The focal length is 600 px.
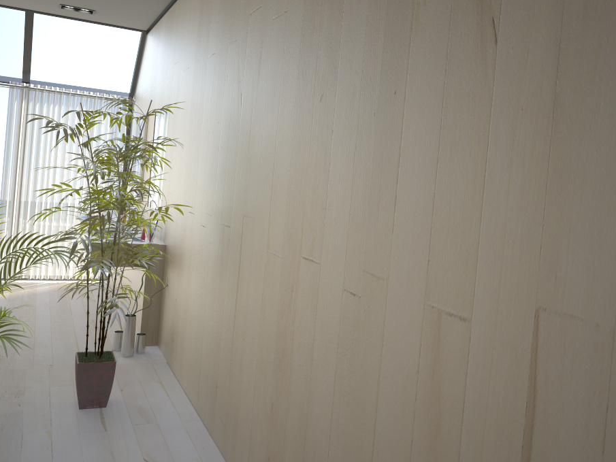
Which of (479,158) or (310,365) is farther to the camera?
(310,365)

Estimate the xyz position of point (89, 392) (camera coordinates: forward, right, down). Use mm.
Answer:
(3411, -1197, 880)

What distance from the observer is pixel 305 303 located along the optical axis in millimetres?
2210

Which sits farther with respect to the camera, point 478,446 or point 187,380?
point 187,380

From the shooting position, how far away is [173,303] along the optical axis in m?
4.25

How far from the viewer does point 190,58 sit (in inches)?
166

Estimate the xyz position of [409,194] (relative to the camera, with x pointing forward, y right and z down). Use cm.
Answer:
(161, 27, -10)

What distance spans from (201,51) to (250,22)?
102 centimetres

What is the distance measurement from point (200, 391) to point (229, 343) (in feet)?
1.97

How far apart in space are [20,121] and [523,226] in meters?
6.27

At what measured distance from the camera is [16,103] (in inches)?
249

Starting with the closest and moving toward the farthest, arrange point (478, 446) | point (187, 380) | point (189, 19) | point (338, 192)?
point (478, 446) < point (338, 192) < point (187, 380) < point (189, 19)

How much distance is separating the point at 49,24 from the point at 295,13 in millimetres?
15397

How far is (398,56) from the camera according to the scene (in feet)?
5.54

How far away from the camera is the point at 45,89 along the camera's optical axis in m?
6.37

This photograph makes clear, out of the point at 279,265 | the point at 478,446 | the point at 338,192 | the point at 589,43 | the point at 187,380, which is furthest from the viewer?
the point at 187,380

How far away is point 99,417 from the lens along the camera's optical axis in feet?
11.0

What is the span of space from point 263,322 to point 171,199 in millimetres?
2183

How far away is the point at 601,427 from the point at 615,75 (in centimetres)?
61

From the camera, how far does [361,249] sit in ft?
6.05

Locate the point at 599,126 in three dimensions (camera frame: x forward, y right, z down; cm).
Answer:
(106, 52, -19)

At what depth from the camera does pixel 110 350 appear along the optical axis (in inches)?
177

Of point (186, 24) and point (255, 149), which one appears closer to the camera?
point (255, 149)
